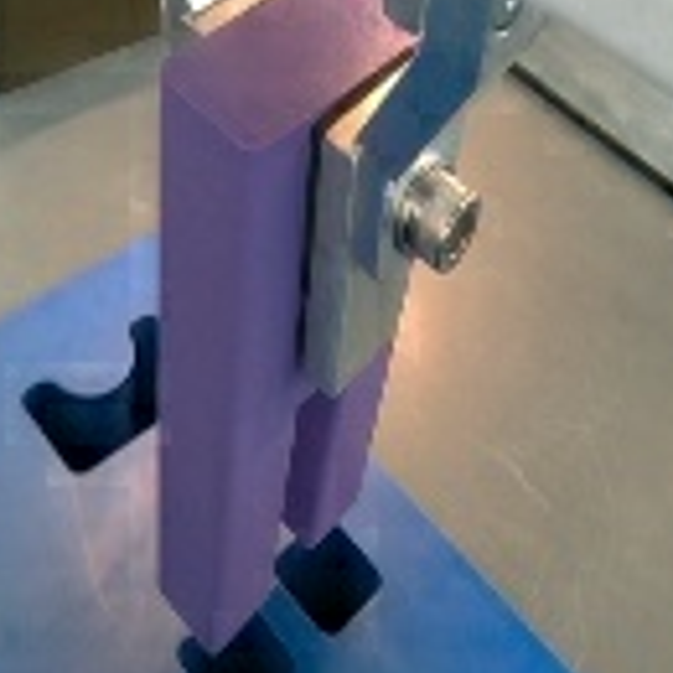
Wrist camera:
the point at (18, 665) depth (from camera) = 18.3 cm
distance camera to the point at (427, 654) = 20.7 cm
the point at (220, 173) camera depth = 11.2 cm
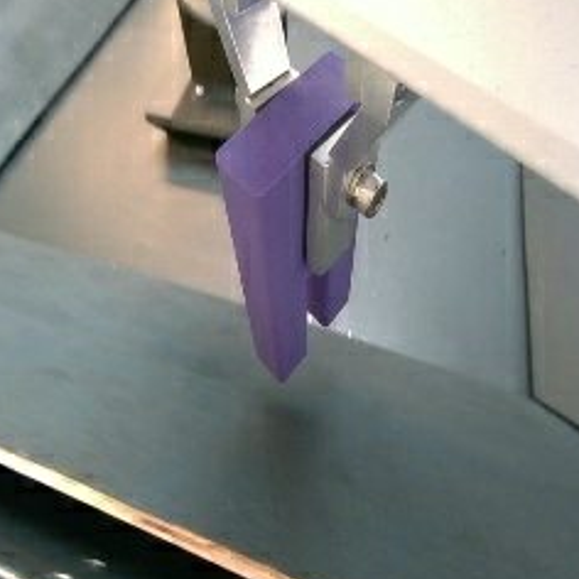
the point at (155, 266) depth (from camera) = 34.8 cm
distance camera to the point at (6, 138) = 41.4 cm
the point at (229, 35) camera depth = 11.7 cm
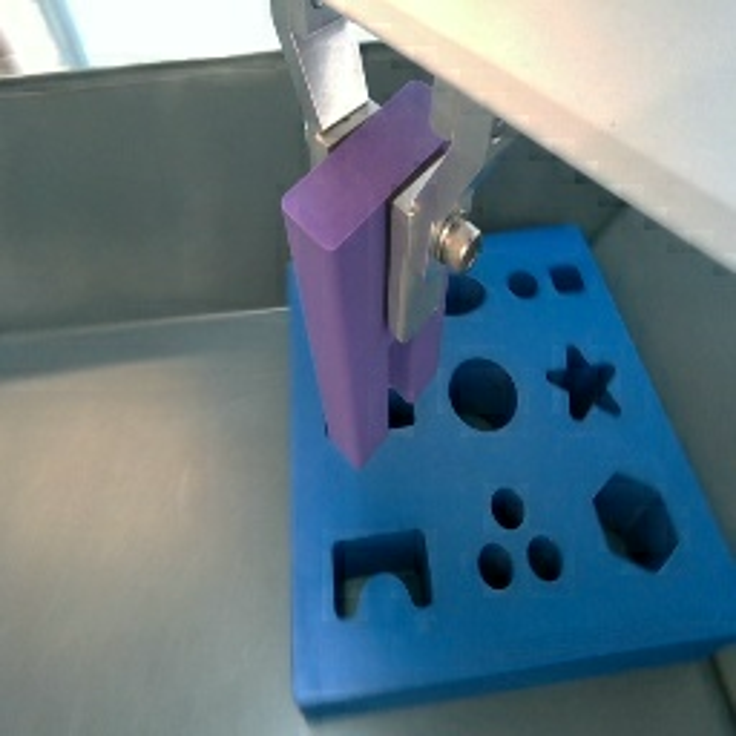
the point at (76, 633) depth (from camera) = 27.4 cm
distance camera to the point at (518, 406) = 27.9 cm
the point at (700, 619) camera depth = 21.9 cm
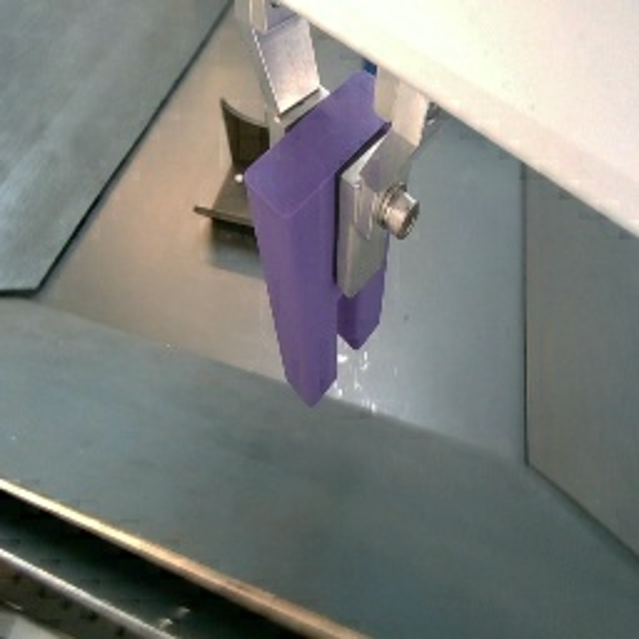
the point at (305, 195) depth (from camera) = 11.0 cm
distance camera to the point at (562, 390) = 32.9 cm
the point at (325, 290) camera depth = 14.2 cm
